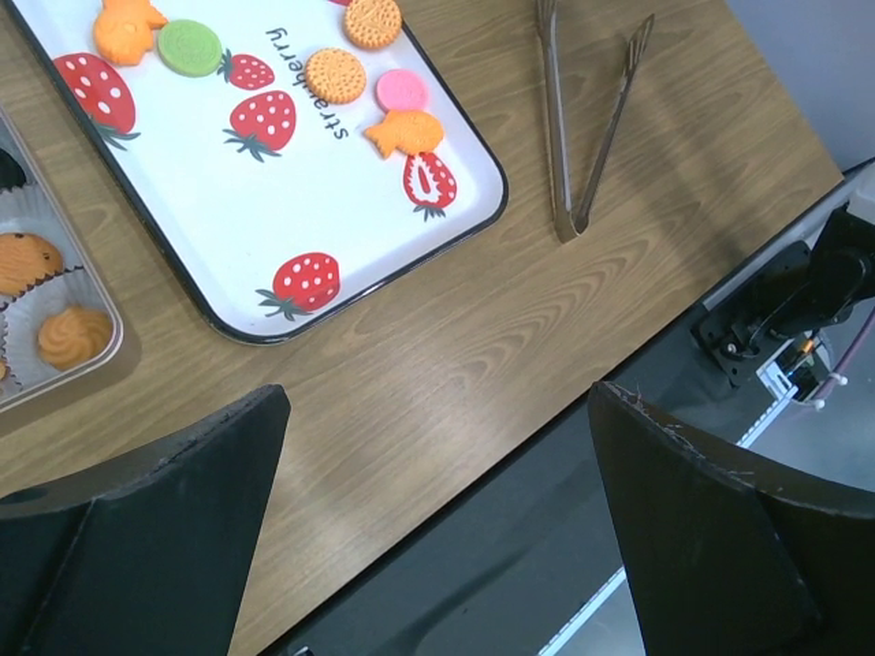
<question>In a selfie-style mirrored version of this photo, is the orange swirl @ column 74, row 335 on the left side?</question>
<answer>no</answer>
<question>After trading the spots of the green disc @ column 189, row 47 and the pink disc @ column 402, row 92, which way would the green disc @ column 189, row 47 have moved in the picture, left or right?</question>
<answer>right</answer>
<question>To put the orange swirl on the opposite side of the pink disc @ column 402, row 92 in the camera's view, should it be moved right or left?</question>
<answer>right</answer>
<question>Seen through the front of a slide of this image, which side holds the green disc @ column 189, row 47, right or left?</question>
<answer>left</answer>
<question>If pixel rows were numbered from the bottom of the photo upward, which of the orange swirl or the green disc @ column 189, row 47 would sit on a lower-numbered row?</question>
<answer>the orange swirl</answer>
